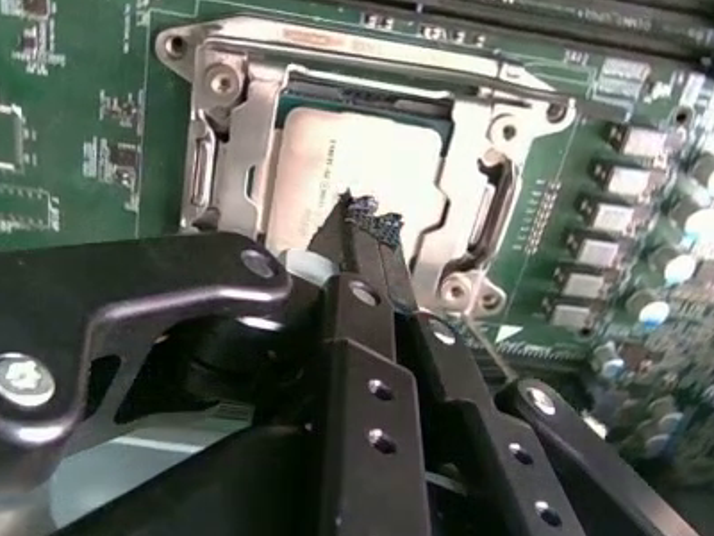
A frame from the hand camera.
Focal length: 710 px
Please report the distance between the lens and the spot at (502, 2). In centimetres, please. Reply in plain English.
The camera sees the spot at (502, 2) at a depth of 16.4 cm.

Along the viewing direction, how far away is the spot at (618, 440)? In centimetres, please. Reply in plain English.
From the viewpoint of this photo, the spot at (618, 440) is 23.7 cm away.

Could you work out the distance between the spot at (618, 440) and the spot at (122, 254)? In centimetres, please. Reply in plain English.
As the crow flies, the spot at (618, 440) to the spot at (122, 254) is 19.3 cm.

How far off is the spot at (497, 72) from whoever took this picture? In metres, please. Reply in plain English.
In camera coordinates, the spot at (497, 72) has a depth of 0.172 m.

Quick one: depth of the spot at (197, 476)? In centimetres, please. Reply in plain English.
The z-distance from the camera to the spot at (197, 476) is 7.4 cm.

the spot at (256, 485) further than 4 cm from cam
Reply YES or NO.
YES

